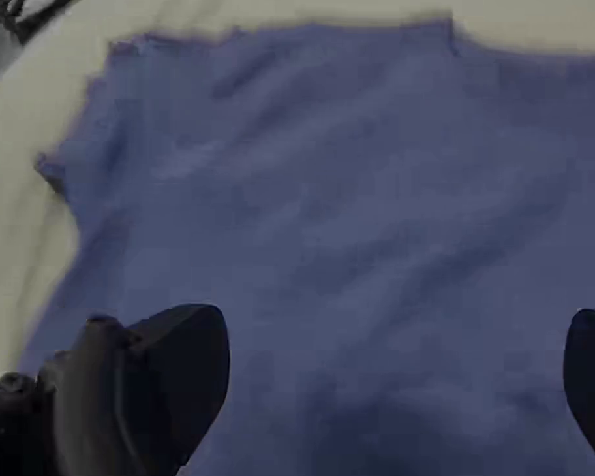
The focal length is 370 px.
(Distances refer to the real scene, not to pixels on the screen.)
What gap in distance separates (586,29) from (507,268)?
0.225 meters

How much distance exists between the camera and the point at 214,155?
23.4 cm

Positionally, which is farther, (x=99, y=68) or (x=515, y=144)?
(x=99, y=68)

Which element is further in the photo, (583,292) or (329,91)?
(329,91)

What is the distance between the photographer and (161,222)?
22.3 cm

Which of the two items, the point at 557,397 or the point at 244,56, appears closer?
the point at 557,397

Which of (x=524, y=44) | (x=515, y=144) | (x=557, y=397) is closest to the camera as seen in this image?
(x=557, y=397)

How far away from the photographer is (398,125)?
203 mm

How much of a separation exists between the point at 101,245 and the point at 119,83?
0.548 ft

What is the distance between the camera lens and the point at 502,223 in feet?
0.522

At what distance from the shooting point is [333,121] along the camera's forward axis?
0.712 ft

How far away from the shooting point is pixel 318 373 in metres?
0.159

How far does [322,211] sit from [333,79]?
0.337 feet

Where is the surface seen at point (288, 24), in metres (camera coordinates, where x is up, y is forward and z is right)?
(0.178, 0.281, -0.015)

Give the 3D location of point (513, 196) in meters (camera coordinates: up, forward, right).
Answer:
(0.017, 0.163, 0.107)

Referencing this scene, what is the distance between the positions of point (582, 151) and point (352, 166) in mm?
133

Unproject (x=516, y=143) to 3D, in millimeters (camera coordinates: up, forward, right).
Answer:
(49, 175, 120)

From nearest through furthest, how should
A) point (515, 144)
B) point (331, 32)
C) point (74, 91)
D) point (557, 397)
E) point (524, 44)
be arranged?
point (557, 397), point (515, 144), point (524, 44), point (331, 32), point (74, 91)

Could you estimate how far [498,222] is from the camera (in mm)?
160

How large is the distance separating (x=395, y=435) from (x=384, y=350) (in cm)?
3.6

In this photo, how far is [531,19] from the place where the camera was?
21.6cm

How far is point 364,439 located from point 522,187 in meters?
0.142

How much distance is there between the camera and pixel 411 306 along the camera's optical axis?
0.157 m
